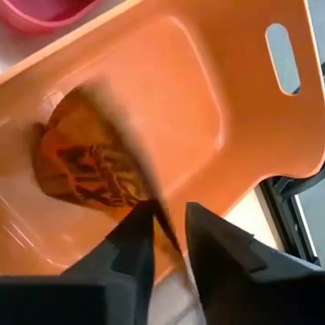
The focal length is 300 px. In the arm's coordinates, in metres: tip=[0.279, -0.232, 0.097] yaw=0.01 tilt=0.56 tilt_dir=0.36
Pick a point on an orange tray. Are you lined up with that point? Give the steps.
Orange tray: pixel (230, 136)
Spot straight below the gripper: (90, 173)
Offset right in the image: about 0.109 m
Offset up in the image: about 0.020 m
Image right, in the arm's axes = (cos(yaw), sin(yaw)) = (cos(0.01), sin(0.01)) = (1.000, 0.010)
Image up, in the arm's axes = (-sin(yaw), cos(yaw)) = (-0.010, 1.000)
Move = offset right * image right + offset up * image up = 0.109 * (1.000, 0.010) + 0.020 * (-0.010, 1.000) = (0.109, 0.021) m
Goal = tip + move = (0.279, -0.232) + (0.109, 0.021) = (0.388, -0.211) m
Length of the move = sqrt(0.109^2 + 0.021^2) = 0.111 m
Lined up (within 0.02 m)? 0.111 >= 0.02, so no
